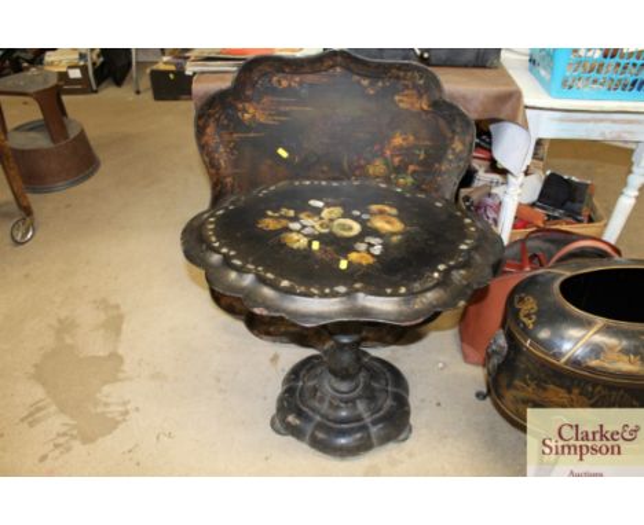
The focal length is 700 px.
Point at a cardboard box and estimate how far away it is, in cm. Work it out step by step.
Location: (574, 228)
Edges: (458, 199), (604, 227)
Size in pixels = √((604 - 458)² + (227 - 199)²) = 149 px
Real size ≈ 44.1 cm
Depth = focal length × real size / size in pixels = 700 × 44.1 / 149 = 207.2 cm
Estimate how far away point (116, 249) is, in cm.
234.1
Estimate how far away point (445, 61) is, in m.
1.796
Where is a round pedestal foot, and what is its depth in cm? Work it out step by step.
Location: (344, 406)
Edges: (277, 406), (409, 407)
Size in pixels = √((409 - 277)² + (407 - 406)²) = 132 px
Real size ≈ 32.1 cm
Depth = focal length × real size / size in pixels = 700 × 32.1 / 132 = 170.2 cm
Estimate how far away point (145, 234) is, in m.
2.425
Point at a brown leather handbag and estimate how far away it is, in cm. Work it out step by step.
Location: (512, 275)
Edges: (461, 336), (575, 234)
Size in pixels = √((575 - 461)² + (336 - 234)²) = 153 px
Real size ≈ 39.8 cm
Depth = focal length × real size / size in pixels = 700 × 39.8 / 153 = 182.1 cm
